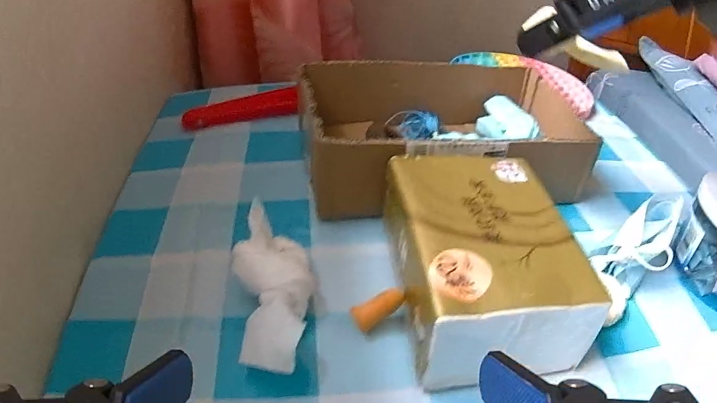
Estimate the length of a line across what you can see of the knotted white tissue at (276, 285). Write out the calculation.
True size ≈ 4.0 cm
Opposite edges: (244, 288), (314, 282)
Apparent size = √((314 − 244)² + (288 − 282)²) = 70 px
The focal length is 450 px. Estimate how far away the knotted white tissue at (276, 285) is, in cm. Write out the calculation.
Distance from the camera = focal length × true size ÷ apparent size = 450 × 4.0 ÷ 70 = 25.7 cm
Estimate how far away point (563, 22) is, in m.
0.178
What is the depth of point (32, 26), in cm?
20.4
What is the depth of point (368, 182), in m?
0.300
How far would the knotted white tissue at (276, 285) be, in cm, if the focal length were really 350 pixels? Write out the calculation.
Distance from the camera = focal length × true size ÷ apparent size = 350 × 4.0 ÷ 70 = 20.0 cm
